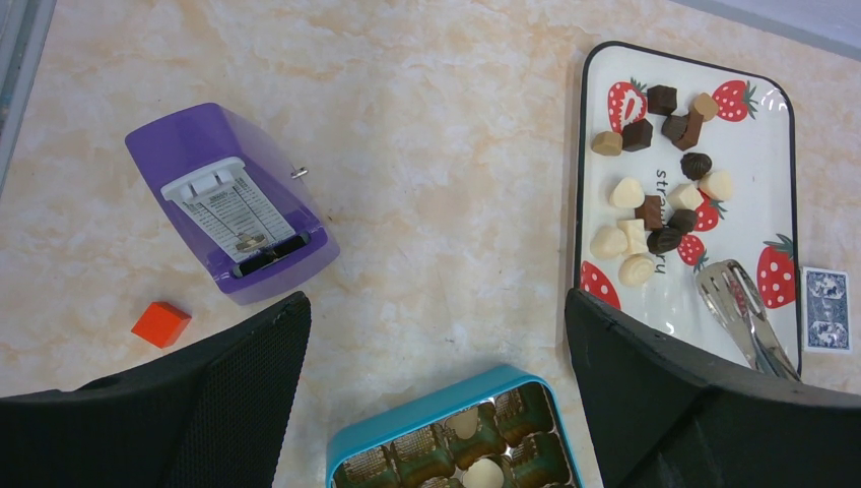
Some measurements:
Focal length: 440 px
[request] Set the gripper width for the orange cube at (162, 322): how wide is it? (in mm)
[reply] 28 mm
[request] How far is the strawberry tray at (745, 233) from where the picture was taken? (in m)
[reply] 0.471 m
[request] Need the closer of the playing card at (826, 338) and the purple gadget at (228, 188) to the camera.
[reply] the purple gadget
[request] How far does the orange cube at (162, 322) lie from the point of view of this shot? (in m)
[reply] 0.316 m
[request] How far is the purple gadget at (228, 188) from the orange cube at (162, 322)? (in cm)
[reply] 18.2 cm
